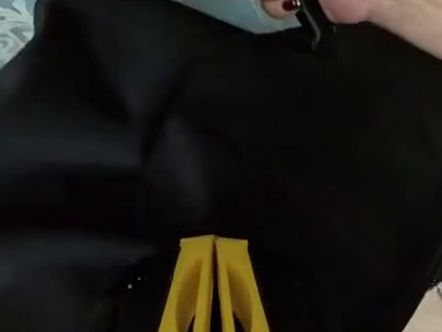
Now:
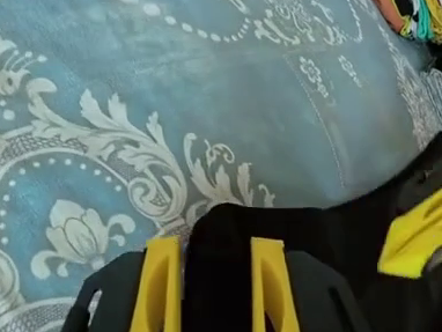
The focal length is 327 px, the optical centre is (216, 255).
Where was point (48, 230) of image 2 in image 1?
out of view
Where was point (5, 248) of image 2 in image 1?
out of view
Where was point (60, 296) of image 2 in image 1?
out of view
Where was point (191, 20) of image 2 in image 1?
out of view
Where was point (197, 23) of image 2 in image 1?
out of view
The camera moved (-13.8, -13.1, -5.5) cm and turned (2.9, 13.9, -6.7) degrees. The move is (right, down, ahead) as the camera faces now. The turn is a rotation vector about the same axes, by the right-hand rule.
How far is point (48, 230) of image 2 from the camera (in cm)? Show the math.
In image 1: out of view, so can't triangulate
Depth ≈ 16.7 cm
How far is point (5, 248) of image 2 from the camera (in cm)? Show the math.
In image 1: out of view, so can't triangulate
Depth ≈ 15.3 cm
